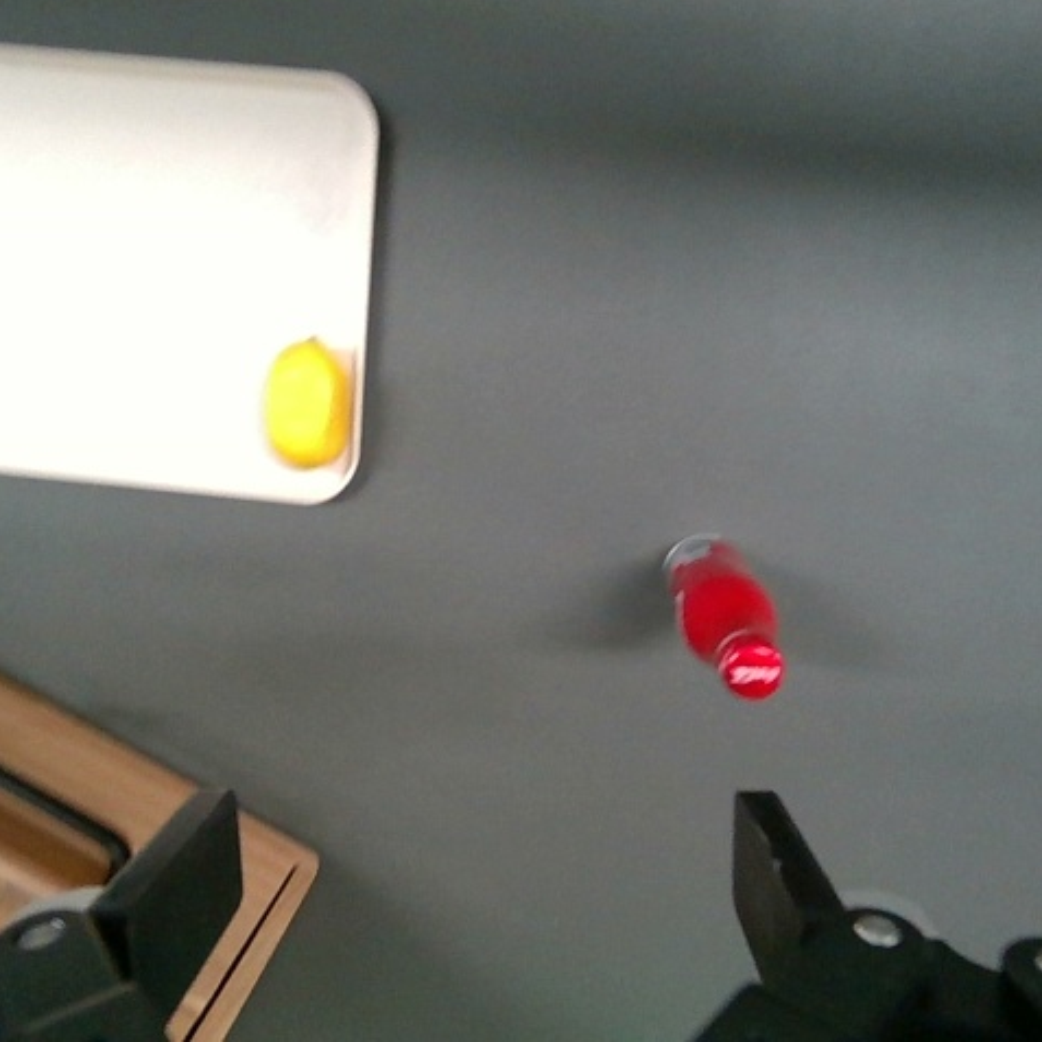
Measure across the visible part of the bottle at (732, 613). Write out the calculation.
Real size: about 5.1 cm
Endpoints: (687, 644), (765, 592)
Size in pixels = sqrt((765 - 687)^2 + (644 - 592)^2) = 94 px
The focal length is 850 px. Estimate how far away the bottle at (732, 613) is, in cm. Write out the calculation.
Depth = focal length * real size / size in pixels = 850 * 5.1 / 94 = 46.1 cm
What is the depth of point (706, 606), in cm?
44.8
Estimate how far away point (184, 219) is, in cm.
54.4
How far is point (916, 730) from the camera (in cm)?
58.7
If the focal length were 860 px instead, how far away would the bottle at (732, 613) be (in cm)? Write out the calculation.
Depth = focal length * real size / size in pixels = 860 * 5.1 / 94 = 46.7 cm
